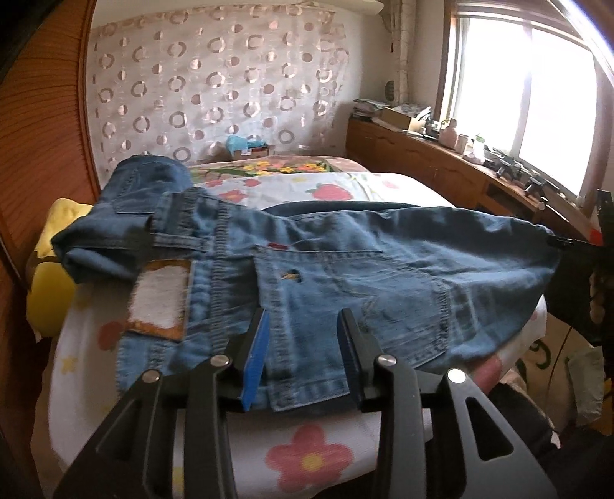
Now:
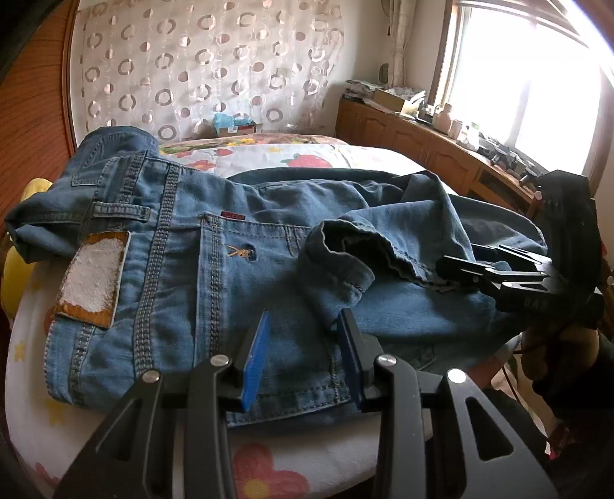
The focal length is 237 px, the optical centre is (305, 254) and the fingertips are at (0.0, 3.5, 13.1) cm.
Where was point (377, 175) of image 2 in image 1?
[393, 204]
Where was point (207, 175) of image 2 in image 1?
[252, 210]
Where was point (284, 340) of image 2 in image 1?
[331, 339]
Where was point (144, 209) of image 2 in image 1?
[203, 241]
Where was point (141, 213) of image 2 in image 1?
[200, 245]
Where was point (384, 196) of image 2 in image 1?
[400, 220]
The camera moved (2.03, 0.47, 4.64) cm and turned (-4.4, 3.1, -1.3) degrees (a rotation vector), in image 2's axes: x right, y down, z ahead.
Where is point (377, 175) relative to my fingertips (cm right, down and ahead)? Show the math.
In image 1: (393, 204)
Lens distortion: too large to triangulate
Depth ≈ 29.3 cm
Right of the camera ≈ 9.6 cm
Down from the camera ≈ -10.5 cm
From the fingertips = (right, down, depth) - fingertips = (9.6, -10.5, 29.3) - (0.0, 3.5, 13.1) = (9.6, -14.0, 16.2) cm
Would the fingertips close on that exact spot? no
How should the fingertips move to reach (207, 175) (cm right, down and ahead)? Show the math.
In image 1: (252, 210)
Lens distortion: too large to triangulate
Depth ≈ 19.4 cm
Right of the camera ≈ -8.9 cm
Down from the camera ≈ -7.3 cm
From the fingertips = (right, down, depth) - fingertips = (-8.9, -7.3, 19.4) - (0.0, 3.5, 13.1) = (-8.9, -10.8, 6.3) cm
Would the fingertips close on that exact spot? no
